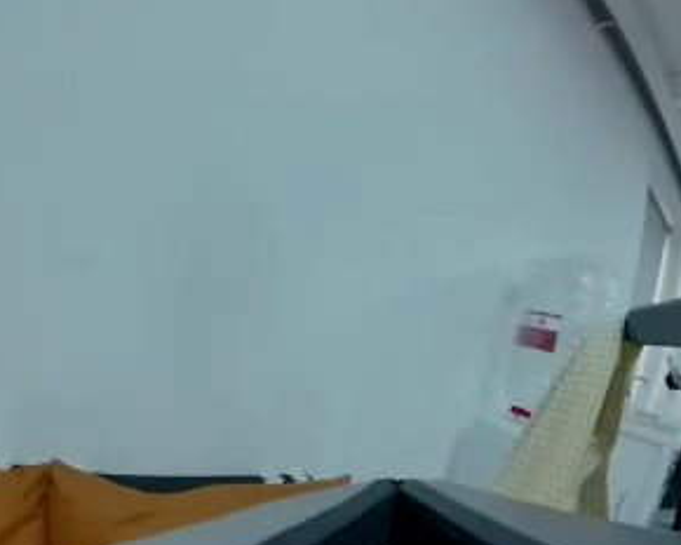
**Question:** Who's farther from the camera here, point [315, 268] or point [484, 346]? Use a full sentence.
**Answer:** Looking at point [315, 268] and point [484, 346], the one further back is point [484, 346].

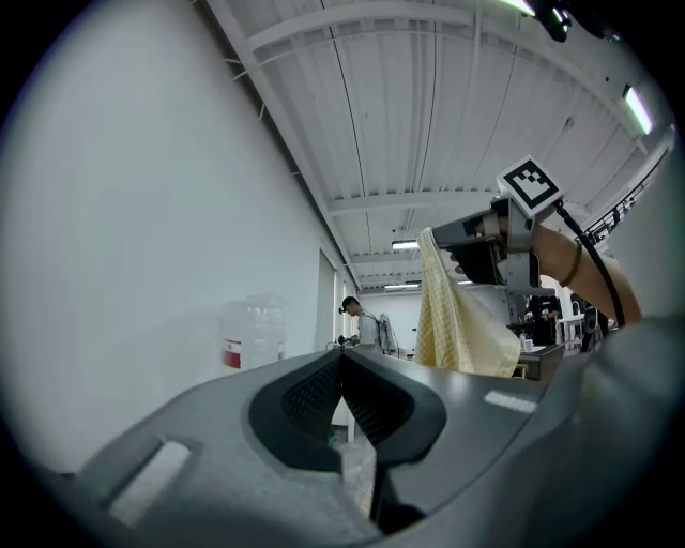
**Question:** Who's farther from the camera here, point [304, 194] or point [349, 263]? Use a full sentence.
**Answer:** Looking at point [304, 194] and point [349, 263], the one further back is point [349, 263].

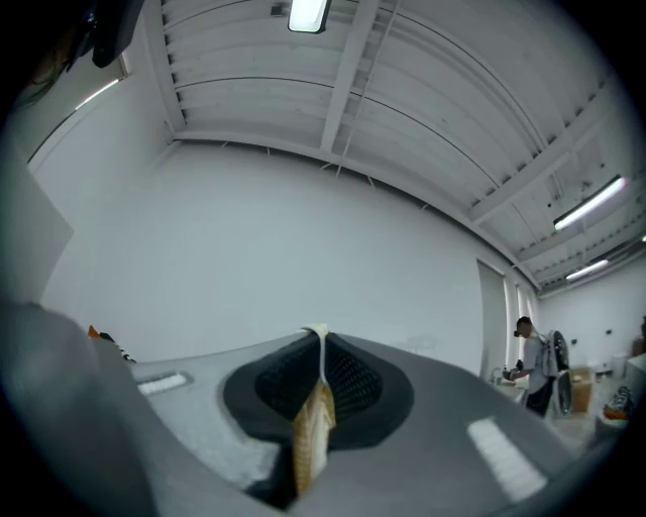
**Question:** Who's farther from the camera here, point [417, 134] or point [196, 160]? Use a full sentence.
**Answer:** Looking at point [417, 134] and point [196, 160], the one further back is point [196, 160].

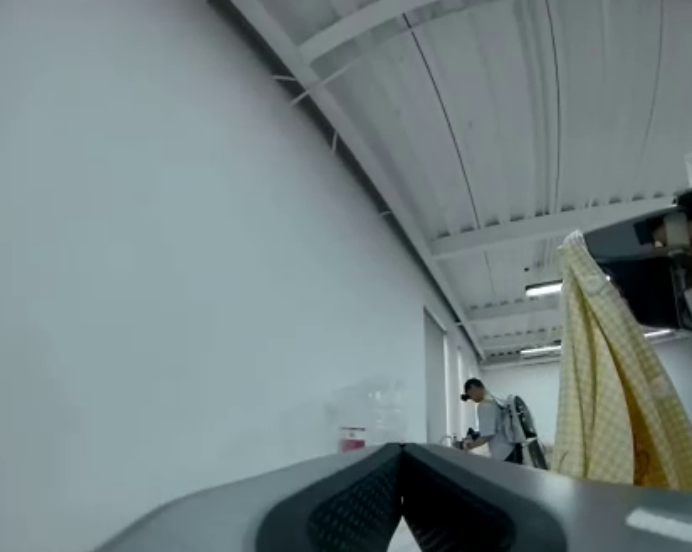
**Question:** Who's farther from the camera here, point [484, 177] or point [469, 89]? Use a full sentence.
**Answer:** Looking at point [484, 177] and point [469, 89], the one further back is point [484, 177].

